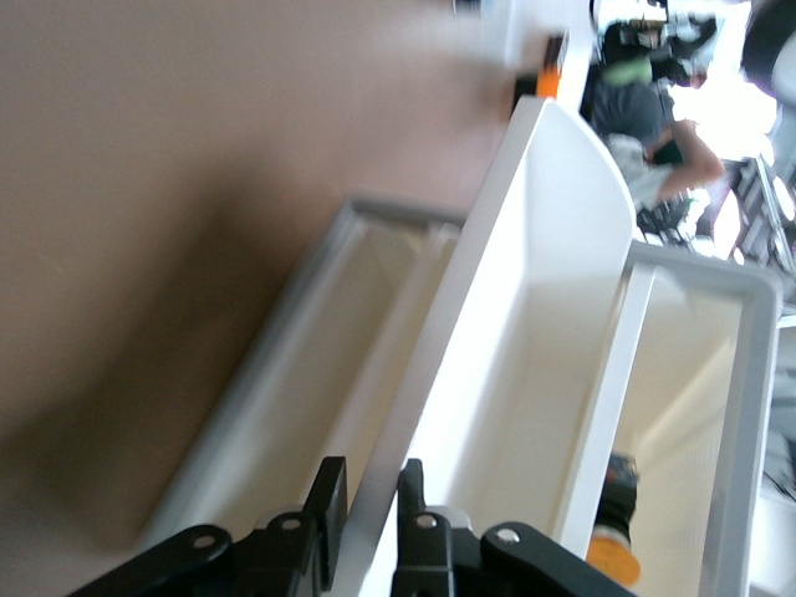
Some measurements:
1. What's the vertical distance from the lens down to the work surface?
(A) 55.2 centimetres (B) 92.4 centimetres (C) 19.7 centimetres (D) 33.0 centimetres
(C) 19.7 centimetres
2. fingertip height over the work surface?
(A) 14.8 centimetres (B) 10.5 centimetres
(A) 14.8 centimetres
